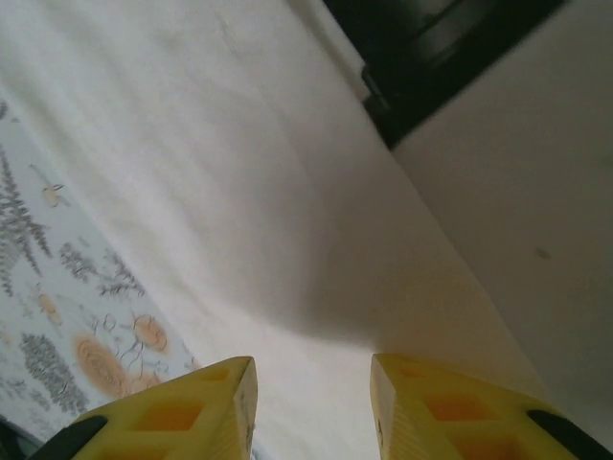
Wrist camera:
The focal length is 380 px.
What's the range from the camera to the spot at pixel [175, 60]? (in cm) 9.2 cm
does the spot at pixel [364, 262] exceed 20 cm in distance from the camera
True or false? false
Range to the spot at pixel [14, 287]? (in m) 0.189 m
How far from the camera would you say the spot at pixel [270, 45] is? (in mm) 80 mm
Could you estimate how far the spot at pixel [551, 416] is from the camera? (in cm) 6.1 cm
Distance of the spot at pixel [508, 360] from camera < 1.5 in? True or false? false
